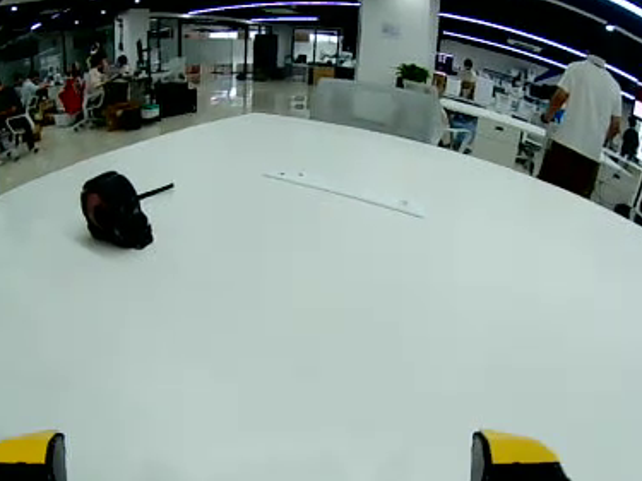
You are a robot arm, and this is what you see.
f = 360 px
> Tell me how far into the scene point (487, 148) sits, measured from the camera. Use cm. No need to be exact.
around 279cm
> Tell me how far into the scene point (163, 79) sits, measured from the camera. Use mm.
around 4742mm
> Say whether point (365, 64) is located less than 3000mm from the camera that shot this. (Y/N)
N
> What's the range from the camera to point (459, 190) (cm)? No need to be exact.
around 73cm
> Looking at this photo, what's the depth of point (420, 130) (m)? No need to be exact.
around 1.14m
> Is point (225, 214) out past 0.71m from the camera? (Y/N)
N
